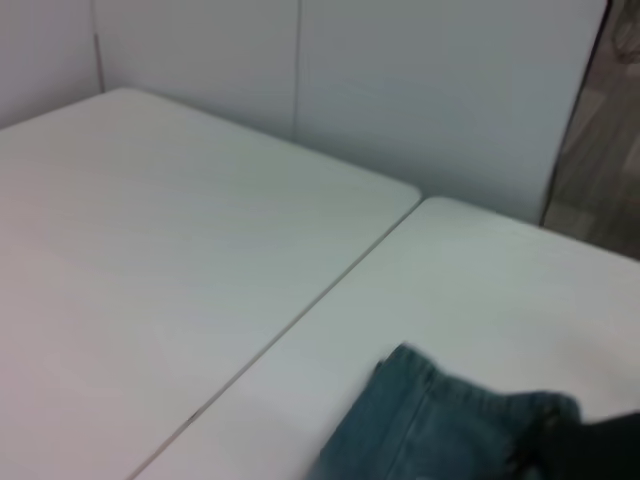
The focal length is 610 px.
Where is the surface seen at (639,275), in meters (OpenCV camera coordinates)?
(0.374, 0.037, 0.705)

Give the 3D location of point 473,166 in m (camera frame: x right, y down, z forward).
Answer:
(0.221, -0.106, 0.845)

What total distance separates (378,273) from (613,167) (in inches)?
80.80

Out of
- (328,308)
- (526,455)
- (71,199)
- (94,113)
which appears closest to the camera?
(526,455)

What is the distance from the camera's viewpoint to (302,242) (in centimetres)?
72.6

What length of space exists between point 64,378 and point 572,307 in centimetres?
50.8

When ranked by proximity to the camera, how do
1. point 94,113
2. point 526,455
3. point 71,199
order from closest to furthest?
point 526,455, point 71,199, point 94,113

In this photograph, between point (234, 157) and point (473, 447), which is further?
point (234, 157)

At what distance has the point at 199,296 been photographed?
635 mm

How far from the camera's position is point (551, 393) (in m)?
0.524

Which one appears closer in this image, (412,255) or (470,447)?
(470,447)

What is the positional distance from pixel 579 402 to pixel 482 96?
41.5 cm

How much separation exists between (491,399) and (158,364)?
295mm

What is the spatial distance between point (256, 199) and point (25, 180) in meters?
0.305

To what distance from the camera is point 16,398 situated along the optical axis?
516mm

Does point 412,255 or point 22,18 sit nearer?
point 412,255

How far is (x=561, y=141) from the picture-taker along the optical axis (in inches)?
30.55

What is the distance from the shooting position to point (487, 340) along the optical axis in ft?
1.982

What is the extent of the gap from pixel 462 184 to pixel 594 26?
0.258m

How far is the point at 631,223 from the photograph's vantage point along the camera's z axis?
2.067 meters

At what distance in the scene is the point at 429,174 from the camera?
2.903 feet

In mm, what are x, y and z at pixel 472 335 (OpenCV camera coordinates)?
(159, 92, 610)

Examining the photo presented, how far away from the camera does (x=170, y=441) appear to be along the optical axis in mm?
491
